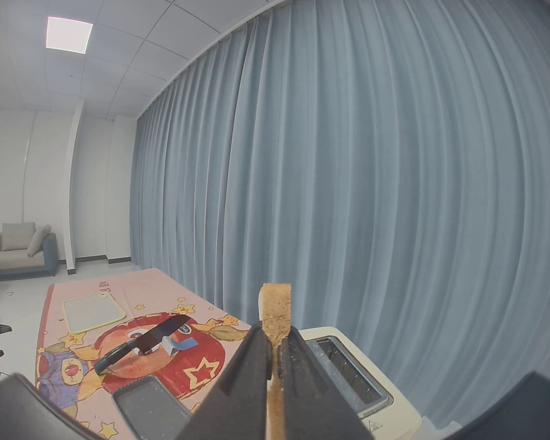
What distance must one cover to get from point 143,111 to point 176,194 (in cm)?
255.0

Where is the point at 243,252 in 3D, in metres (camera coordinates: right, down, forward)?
(-0.213, 0.220, 1.244)

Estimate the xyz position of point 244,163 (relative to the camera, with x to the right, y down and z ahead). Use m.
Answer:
(-0.206, -0.381, 1.224)

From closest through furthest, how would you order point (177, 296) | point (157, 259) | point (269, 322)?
point (269, 322), point (177, 296), point (157, 259)

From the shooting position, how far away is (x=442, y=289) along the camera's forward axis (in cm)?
58.0

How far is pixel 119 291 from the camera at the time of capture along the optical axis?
60.8 centimetres

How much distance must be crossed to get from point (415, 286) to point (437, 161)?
0.532m

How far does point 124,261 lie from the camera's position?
3049 mm

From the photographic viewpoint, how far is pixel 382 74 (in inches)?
27.28

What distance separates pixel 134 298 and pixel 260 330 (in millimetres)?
785

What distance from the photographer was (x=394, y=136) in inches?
26.87

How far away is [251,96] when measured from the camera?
1.192 meters

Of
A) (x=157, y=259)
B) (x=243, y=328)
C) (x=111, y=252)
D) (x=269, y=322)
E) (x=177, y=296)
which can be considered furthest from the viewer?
(x=111, y=252)

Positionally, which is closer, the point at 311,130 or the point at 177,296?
the point at 177,296

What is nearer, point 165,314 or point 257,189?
point 165,314

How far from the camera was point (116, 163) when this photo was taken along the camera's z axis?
287.8 cm

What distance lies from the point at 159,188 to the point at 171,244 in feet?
2.430

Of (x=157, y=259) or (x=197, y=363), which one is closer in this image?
(x=197, y=363)

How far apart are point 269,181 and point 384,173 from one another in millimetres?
657

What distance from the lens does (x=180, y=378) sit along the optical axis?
0.957 ft

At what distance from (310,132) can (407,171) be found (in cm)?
50.7

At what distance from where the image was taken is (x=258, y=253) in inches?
45.92

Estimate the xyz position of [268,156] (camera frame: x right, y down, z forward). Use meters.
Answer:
(-0.039, -0.394, 1.139)
